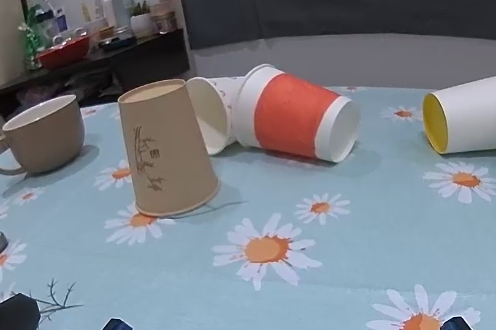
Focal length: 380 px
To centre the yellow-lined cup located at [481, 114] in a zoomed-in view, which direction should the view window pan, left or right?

right

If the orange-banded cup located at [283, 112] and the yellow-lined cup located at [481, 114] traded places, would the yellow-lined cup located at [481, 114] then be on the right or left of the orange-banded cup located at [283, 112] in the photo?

left

